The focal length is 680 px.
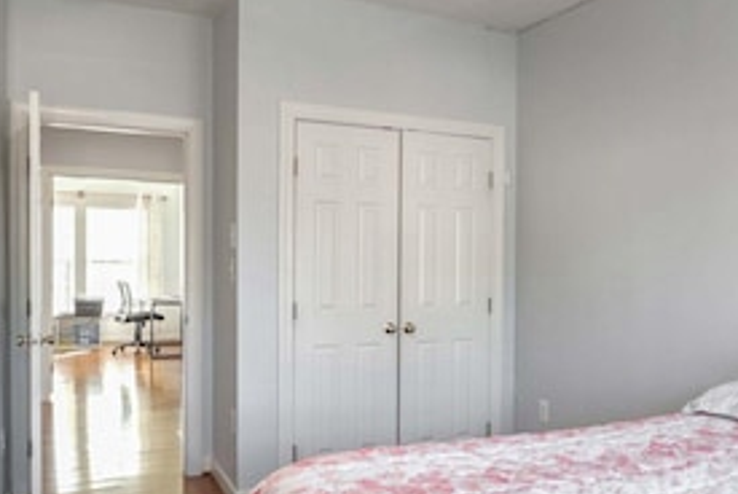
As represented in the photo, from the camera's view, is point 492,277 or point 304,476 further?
point 492,277

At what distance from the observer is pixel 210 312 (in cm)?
436

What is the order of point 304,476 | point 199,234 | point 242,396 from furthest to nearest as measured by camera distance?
1. point 199,234
2. point 242,396
3. point 304,476

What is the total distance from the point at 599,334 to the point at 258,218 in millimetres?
1956

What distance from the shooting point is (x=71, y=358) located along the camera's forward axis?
9.55m

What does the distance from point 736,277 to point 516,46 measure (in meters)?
2.23

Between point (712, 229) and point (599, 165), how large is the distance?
86 centimetres

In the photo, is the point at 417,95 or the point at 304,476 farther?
the point at 417,95

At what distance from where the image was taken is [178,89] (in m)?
4.26

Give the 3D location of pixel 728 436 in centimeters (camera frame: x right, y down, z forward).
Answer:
(122, 64, 216)

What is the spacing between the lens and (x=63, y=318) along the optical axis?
32.9ft

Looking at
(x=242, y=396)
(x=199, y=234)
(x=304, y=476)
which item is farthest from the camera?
(x=199, y=234)

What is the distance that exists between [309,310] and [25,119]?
1746mm

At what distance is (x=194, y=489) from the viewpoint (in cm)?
408

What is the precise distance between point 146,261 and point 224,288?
7.49 m

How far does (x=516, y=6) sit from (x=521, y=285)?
172cm

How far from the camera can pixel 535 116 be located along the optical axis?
4196 millimetres

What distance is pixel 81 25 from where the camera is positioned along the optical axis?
4089mm

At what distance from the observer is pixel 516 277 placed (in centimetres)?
438

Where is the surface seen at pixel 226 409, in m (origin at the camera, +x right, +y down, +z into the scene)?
(-0.77, 0.92, 3.98)

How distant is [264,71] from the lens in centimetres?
375

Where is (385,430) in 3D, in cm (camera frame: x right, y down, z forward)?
(13, 109, 405)
